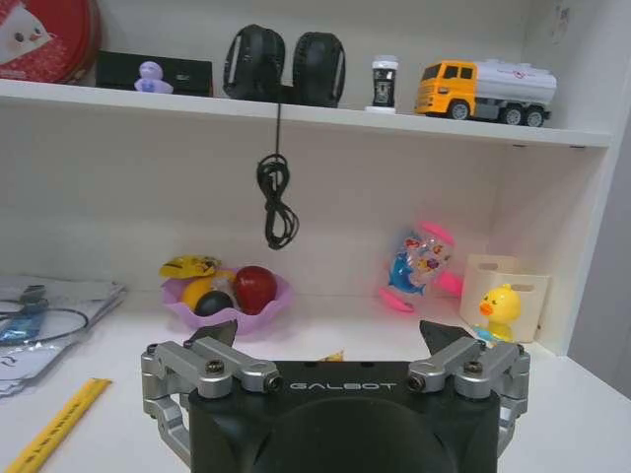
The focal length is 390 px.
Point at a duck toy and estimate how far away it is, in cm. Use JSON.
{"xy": [502, 311], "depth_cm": 53.8}
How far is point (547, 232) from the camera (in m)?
0.64
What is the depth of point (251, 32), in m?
0.47
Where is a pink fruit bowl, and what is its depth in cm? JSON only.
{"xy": [228, 292], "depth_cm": 65.1}
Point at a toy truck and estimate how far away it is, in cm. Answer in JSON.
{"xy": [485, 91], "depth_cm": 56.2}
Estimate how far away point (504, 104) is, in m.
0.57
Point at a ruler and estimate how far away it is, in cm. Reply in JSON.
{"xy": [58, 427], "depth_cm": 38.0}
